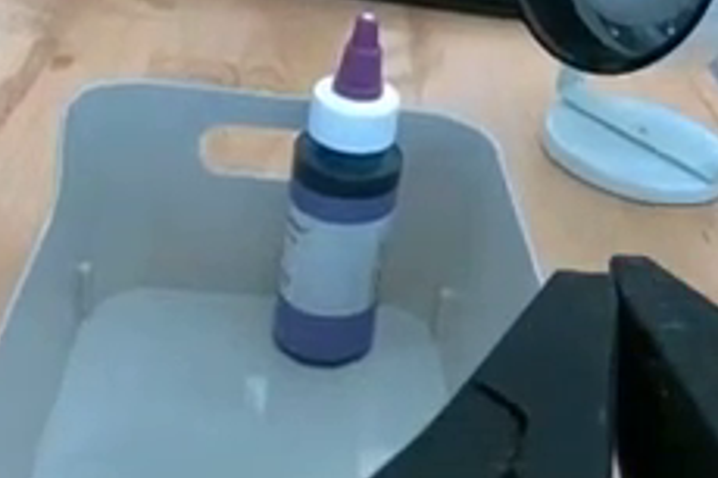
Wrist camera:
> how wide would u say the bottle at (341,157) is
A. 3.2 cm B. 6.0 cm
A
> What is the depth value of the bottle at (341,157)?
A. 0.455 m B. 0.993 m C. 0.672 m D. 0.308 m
D
